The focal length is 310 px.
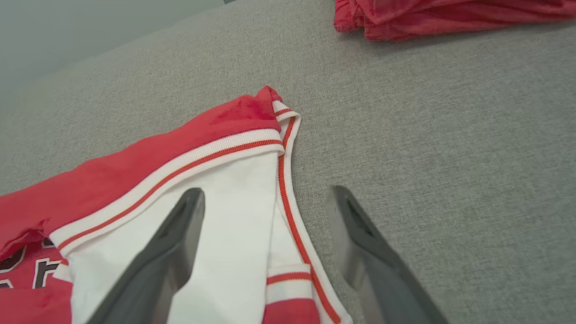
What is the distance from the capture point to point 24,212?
0.211 meters

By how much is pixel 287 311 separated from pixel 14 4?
34.50 inches

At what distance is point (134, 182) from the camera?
192 millimetres

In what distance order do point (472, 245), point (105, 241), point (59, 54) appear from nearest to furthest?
point (472, 245), point (105, 241), point (59, 54)

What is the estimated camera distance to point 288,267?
147mm

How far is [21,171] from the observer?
0.273m

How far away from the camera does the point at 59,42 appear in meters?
0.696

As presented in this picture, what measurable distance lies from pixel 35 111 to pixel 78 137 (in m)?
0.134

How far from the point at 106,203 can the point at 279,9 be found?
0.247 m

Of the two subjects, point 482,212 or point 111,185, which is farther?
point 111,185

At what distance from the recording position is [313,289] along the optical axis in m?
0.143

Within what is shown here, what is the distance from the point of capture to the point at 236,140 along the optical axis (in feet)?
0.612

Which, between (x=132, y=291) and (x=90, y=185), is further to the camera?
(x=90, y=185)

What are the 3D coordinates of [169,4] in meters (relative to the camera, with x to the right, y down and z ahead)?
(-0.259, -0.347, 0.667)

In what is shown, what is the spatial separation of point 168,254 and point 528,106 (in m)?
0.198

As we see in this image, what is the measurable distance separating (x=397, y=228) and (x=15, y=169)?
34.6cm

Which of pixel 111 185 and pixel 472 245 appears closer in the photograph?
pixel 472 245

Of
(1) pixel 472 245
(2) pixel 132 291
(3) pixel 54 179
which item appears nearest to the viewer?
(2) pixel 132 291

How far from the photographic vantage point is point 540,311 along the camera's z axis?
0.423 ft

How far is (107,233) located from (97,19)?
69.1 cm

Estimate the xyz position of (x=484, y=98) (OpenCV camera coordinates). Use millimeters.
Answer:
(112, -36, 190)

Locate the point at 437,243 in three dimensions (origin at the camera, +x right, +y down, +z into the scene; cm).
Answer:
(7.0, 3.8, 15.3)

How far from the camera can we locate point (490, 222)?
152mm
